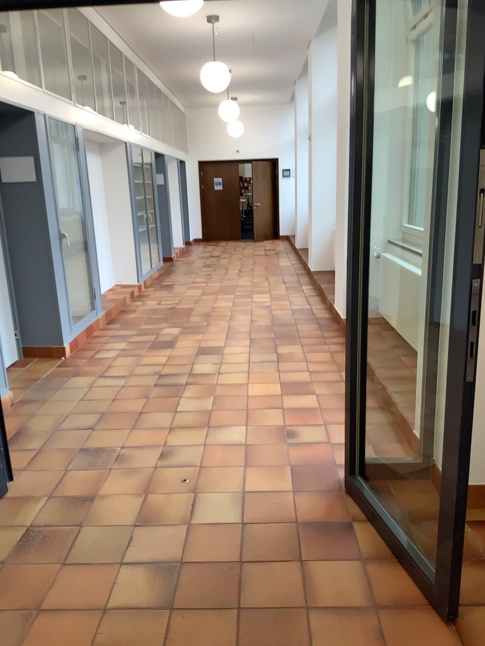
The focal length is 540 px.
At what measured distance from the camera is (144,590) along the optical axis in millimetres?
2062

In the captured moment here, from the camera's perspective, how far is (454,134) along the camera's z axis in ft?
7.50

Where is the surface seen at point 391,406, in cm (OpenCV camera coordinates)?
(98, 59, 350)

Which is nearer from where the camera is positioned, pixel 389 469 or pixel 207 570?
pixel 207 570

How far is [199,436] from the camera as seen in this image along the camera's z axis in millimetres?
3322

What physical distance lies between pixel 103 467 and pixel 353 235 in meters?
1.84

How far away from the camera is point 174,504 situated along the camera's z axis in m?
2.62

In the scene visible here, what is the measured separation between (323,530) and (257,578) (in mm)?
415

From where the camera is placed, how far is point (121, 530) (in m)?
2.44

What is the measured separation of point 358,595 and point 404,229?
343 centimetres

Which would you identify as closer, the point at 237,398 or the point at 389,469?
the point at 389,469

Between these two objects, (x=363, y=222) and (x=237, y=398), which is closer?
(x=363, y=222)

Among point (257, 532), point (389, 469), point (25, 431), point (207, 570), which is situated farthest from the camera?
point (25, 431)

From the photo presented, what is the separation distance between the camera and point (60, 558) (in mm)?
2273

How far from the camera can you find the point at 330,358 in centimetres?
470

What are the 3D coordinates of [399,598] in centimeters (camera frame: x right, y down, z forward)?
(58, 105, 199)

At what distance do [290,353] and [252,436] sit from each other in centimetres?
166

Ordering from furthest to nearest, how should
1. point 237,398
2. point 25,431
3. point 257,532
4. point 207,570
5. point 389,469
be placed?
1. point 237,398
2. point 25,431
3. point 389,469
4. point 257,532
5. point 207,570

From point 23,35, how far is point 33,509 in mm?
3535

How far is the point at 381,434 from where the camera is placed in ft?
10.5

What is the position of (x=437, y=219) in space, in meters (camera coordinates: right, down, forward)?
(0.91, -0.45, 2.51)

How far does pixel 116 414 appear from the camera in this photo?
12.1 feet

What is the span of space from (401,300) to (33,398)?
9.94 ft
